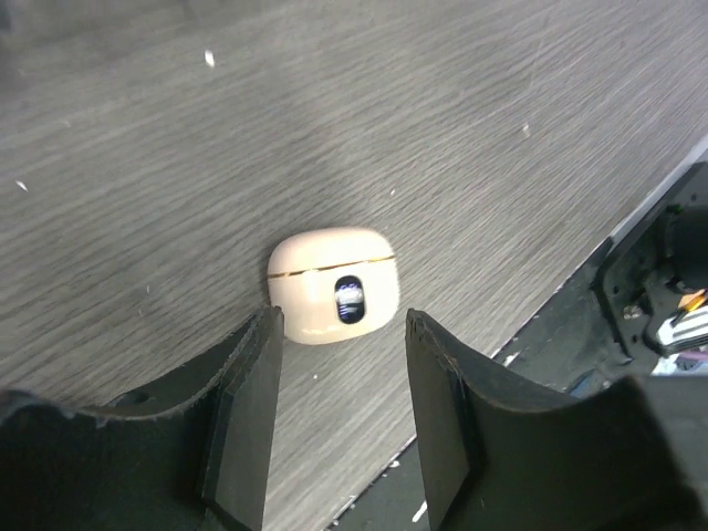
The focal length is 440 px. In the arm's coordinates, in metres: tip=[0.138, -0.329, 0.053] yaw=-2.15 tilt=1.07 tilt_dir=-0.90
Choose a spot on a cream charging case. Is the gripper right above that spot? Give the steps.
Cream charging case: pixel (333, 277)
Spot straight below the gripper: (326, 320)
Gap right in the picture ≈ 0.002 m
Gap up in the picture ≈ 0.016 m
Picture right, in the arm's axes = (cos(yaw), sin(yaw)) = (cos(-2.15), sin(-2.15)) = (-0.547, -0.837)
Picture up, in the arm's axes = (-sin(yaw), cos(yaw)) = (0.837, -0.547)
Move = gap right * picture right + gap up * picture up = 0.002 * (-0.547, -0.837) + 0.016 * (0.837, -0.547) = (0.012, -0.010) m
New position = tip + move = (0.138, -0.329) + (0.012, -0.010) = (0.150, -0.339) m
Length of the move = sqrt(0.012^2 + (-0.010)^2) = 0.016 m
Lined up (within 0.02 m)? 0.016 < 0.02, so yes
